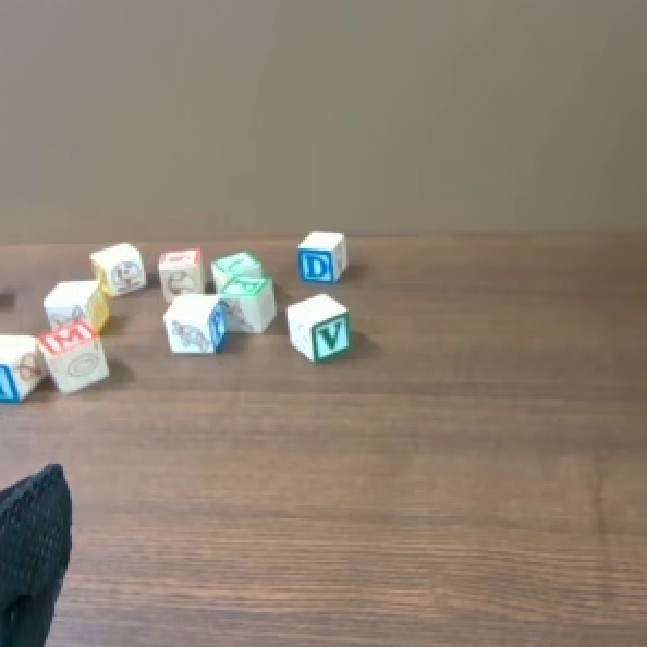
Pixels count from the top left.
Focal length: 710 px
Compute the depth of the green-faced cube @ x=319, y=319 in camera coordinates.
Its depth is about 45.2cm.

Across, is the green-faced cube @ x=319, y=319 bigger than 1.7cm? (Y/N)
Y

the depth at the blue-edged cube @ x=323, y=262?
That's 54.9cm.

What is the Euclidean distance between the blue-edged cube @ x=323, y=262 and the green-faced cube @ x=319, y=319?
10.3cm

